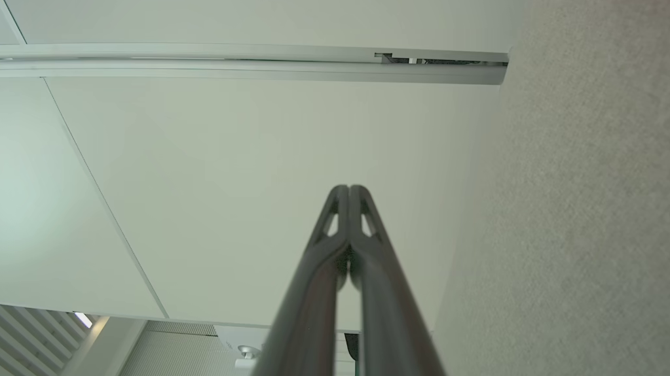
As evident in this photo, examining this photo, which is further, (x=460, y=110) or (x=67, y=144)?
(x=67, y=144)

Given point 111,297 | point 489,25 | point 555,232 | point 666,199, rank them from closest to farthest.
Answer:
point 666,199 < point 555,232 < point 489,25 < point 111,297

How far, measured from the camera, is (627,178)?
0.163 m

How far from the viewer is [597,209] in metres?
0.186

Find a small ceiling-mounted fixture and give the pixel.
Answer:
(248, 352)

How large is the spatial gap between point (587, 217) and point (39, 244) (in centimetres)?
148.6

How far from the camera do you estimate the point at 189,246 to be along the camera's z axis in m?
1.045

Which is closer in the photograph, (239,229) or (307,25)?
(307,25)

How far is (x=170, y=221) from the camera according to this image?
982 mm

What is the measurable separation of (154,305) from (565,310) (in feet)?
4.636

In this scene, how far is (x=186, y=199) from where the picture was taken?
92.4 cm

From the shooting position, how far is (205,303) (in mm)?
1233

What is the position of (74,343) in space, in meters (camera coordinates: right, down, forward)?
(-1.882, 1.129, 2.371)

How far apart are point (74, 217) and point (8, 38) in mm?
535

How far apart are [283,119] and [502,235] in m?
0.550

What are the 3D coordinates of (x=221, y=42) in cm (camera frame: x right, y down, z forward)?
(-23.0, -29.7, 65.1)

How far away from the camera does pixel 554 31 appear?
242 mm

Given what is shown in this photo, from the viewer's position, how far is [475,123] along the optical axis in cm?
70.2
